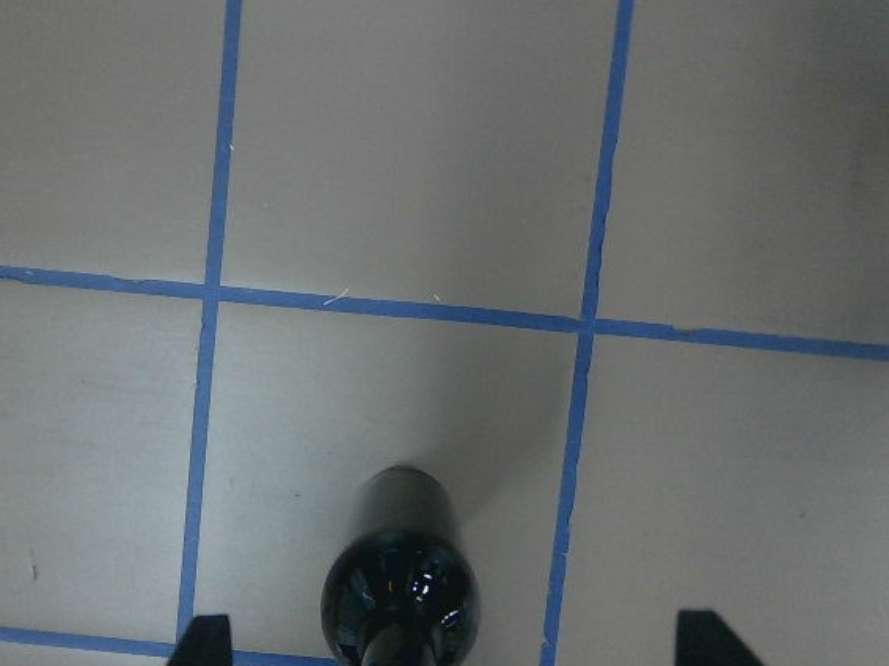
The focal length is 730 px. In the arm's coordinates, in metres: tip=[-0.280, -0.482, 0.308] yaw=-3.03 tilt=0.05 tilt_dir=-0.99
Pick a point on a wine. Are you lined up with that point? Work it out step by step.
Wine: at (399, 597)
Spot straight below the gripper: (423, 429)
Gap right in the image ≈ -0.013 m
Gap up in the image ≈ -0.046 m
Image right, in the arm's axes = (cos(yaw), sin(yaw)) = (cos(-3.03), sin(-3.03)) = (-0.994, -0.111)
Image up, in the arm's axes = (-sin(yaw), cos(yaw)) = (0.111, -0.994)
Move = gap right * image right + gap up * image up = -0.013 * (-0.994, -0.111) + (-0.046) * (0.111, -0.994) = (0.008, 0.047) m
Goal = tip + move = (-0.280, -0.482) + (0.008, 0.047) = (-0.272, -0.435) m
Distance to move = sqrt(0.008^2 + 0.047^2) = 0.048 m
Lined up (within 0.02 m)? 0.048 >= 0.02, so no
